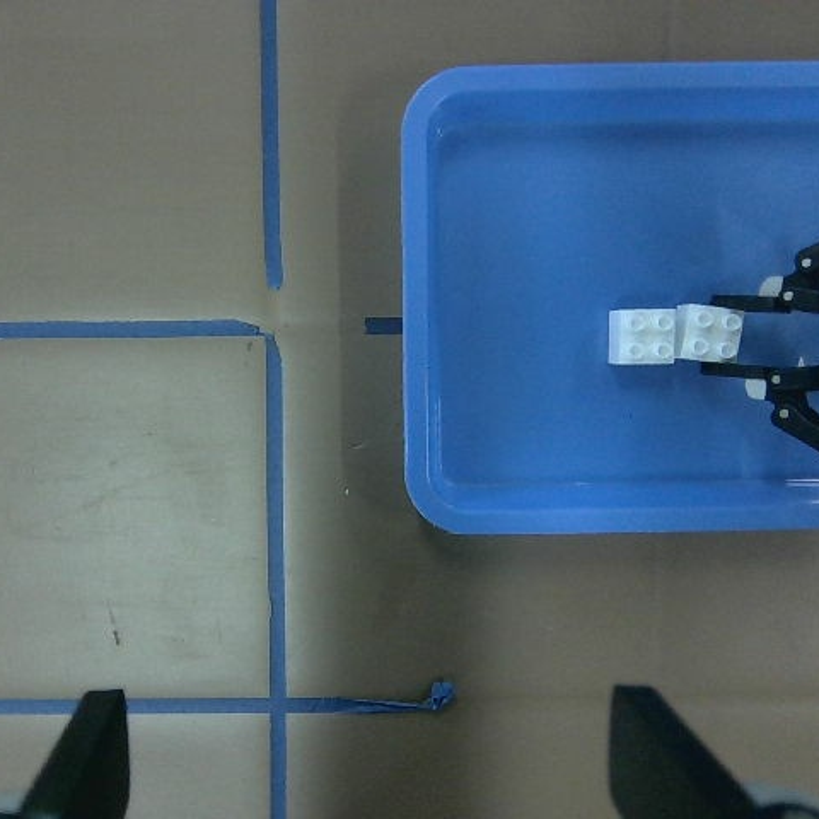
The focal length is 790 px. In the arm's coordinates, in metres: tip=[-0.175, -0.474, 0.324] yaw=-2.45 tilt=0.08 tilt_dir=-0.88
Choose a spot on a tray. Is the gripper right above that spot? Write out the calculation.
Tray: pixel (529, 255)
Going straight down, the gripper lands at: (336, 485)
Offset right in the image ~ 0.119 m
Offset up in the image ~ 0.139 m
Image right, in the arm's axes = (cos(yaw), sin(yaw)) = (cos(-2.45), sin(-2.45)) = (-0.770, -0.638)
Image up, in the arm's axes = (-sin(yaw), cos(yaw)) = (0.638, -0.770)
Move = offset right * image right + offset up * image up = 0.119 * (-0.770, -0.638) + 0.139 * (0.638, -0.770) = (-0.003, -0.183) m
New position = tip + move = (-0.175, -0.474) + (-0.003, -0.183) = (-0.178, -0.657) m
Distance to move = sqrt((-0.003)**2 + (-0.183)**2) = 0.183 m
Lined up (within 0.02 m)? 0.183 >= 0.02, so no
